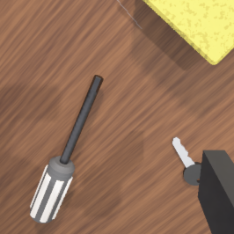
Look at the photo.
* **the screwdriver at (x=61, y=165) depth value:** 21 cm.
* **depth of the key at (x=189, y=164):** 21 cm.
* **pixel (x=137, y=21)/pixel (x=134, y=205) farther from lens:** Pixel (x=134, y=205).
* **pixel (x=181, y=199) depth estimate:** 23 cm.
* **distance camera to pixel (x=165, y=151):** 21 cm.
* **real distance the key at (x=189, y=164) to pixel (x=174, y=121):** 4 cm.
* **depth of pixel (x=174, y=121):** 20 cm.
